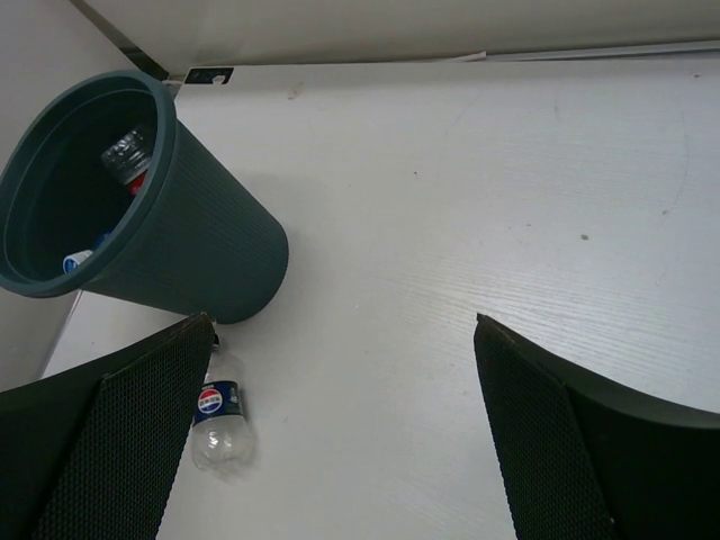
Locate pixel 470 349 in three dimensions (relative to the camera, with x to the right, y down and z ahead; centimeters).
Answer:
(11.2, 7.4, 44.7)

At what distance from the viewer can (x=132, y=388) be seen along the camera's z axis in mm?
100

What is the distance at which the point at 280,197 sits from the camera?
61.5 centimetres

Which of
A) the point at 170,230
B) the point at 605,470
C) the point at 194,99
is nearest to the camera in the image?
the point at 605,470

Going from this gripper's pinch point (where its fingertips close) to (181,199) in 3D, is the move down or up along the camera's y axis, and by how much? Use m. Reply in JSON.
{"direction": "up", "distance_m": 0.084}

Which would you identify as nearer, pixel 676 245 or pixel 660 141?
pixel 676 245

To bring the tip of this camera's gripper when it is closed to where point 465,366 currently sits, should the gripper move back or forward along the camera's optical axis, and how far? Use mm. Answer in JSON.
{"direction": "forward", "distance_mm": 293}

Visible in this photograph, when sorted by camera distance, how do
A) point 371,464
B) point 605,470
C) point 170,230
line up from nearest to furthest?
point 605,470, point 170,230, point 371,464

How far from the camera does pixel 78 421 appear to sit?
8.1 cm

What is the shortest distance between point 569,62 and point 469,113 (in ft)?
0.407

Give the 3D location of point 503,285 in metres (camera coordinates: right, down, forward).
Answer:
(0.148, 0.009, 0.454)

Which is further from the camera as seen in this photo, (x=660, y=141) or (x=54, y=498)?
(x=660, y=141)

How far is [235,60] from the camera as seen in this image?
747 millimetres

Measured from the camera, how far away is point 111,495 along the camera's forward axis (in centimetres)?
9.2

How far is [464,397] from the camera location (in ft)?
1.421

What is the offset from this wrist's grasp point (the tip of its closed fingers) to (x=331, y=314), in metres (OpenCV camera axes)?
(-0.028, 0.028, 0.374)

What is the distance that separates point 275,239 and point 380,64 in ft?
0.981

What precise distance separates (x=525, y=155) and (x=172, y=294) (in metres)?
0.409

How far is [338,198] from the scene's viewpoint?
0.576 metres

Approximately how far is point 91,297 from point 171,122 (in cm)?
46.9

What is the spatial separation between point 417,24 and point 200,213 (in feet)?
1.233

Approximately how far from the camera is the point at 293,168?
624mm

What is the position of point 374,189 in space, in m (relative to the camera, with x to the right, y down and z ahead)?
(0.017, -0.110, 0.558)

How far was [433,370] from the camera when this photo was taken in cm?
45.3

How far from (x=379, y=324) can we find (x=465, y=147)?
0.770ft

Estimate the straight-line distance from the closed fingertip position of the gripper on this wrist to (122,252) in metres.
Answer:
0.275

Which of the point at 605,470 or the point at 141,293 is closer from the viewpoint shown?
the point at 605,470
